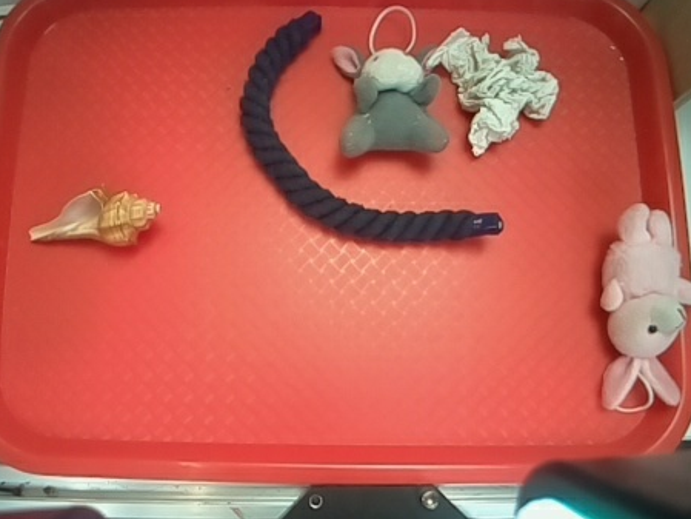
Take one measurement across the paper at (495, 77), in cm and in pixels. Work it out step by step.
Actual span ≈ 5.4 cm
Edges: (459, 98), (537, 54)
Span in pixels = √((537 − 459)² + (98 − 54)²) = 90 px
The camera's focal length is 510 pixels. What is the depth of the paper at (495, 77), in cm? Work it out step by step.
Depth = focal length × actual span ÷ span in pixels = 510 × 5.4 ÷ 90 = 30.6 cm
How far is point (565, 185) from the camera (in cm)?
30.0
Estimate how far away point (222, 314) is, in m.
0.28
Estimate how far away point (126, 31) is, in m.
0.30
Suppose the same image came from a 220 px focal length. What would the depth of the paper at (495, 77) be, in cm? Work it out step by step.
Depth = focal length × actual span ÷ span in pixels = 220 × 5.4 ÷ 90 = 13.2 cm
